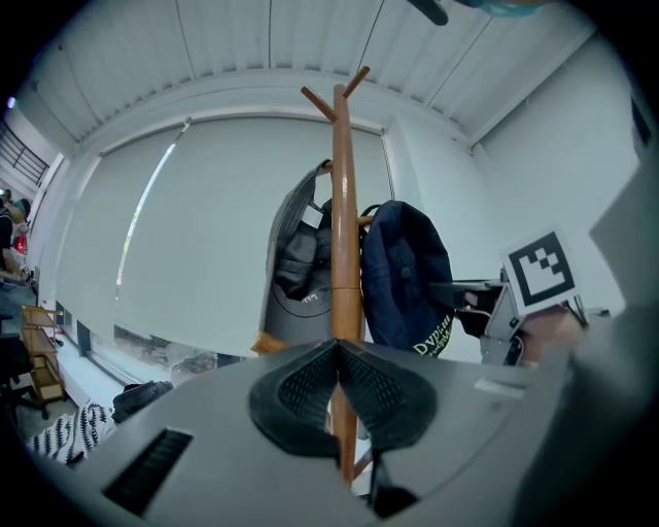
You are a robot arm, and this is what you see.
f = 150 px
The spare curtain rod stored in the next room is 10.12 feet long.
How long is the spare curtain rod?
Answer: 10.12 feet
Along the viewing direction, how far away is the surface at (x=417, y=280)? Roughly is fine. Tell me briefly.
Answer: I'd say 20 cm.
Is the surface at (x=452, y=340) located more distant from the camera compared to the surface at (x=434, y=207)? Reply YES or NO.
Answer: NO.
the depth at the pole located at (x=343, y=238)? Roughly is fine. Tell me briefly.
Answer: Close to 17 cm.
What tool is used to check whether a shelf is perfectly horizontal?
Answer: A spirit level
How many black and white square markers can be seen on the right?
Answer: One
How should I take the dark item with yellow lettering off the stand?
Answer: Lift it up and off its peg gently, keeping the stand steady so it doesn't tip.
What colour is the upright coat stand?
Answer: Orange-brown
